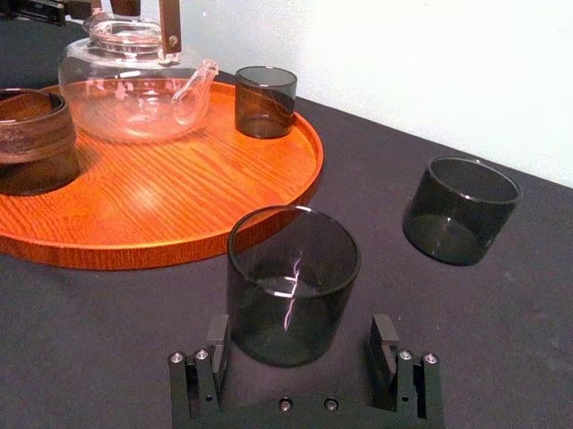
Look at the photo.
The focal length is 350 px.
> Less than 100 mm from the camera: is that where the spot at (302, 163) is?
Nope.
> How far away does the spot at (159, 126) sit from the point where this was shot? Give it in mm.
Around 332 mm.
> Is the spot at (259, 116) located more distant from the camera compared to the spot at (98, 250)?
Yep.
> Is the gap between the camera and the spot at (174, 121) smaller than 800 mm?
Yep.
